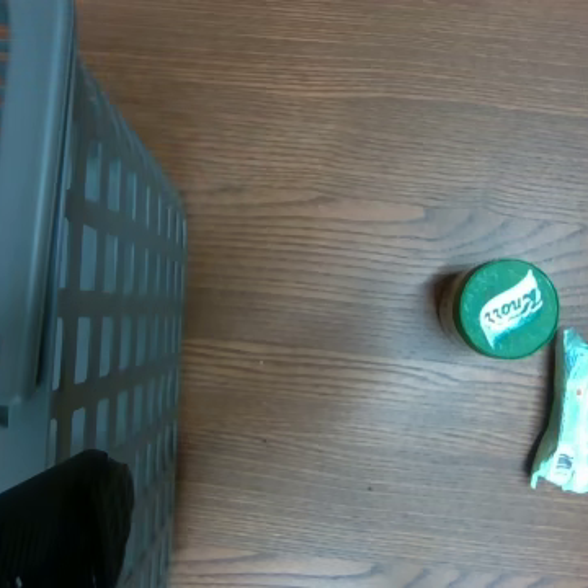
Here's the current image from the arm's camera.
### From the wrist camera's view, which side of the green-lidded jar faces toward the gripper: left or right? Format: JSON
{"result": "left"}

### If the grey basket at pixel (17,219) were pushed to the right in the image, would it end up nearer the photo's centre? Format: JSON
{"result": "yes"}

### From the wrist camera's view, which side of the green-lidded jar faces toward the gripper: left or right? Format: JSON
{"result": "left"}

